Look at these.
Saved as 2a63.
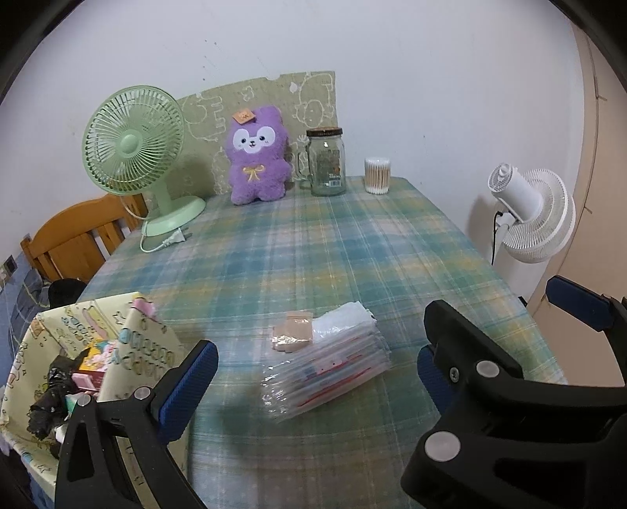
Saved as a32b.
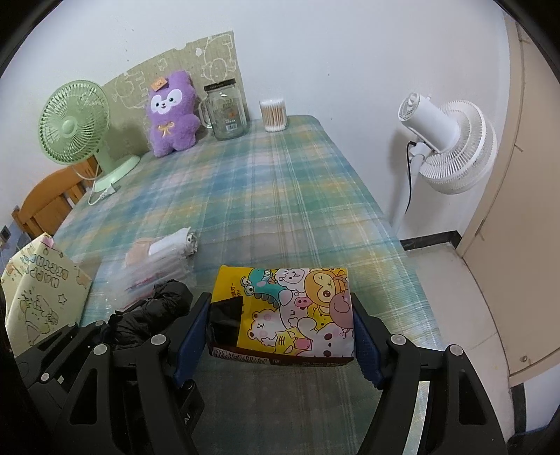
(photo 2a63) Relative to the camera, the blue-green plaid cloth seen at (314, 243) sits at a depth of 34.7 centimeters.
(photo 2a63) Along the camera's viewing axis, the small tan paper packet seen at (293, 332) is 20.7 centimeters out.
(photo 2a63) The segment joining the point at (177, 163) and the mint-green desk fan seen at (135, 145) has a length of 23.5 centimeters.
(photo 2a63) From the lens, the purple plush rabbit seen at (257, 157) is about 43.8 centimeters away.
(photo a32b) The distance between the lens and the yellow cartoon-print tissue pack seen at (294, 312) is 9.6 centimeters.
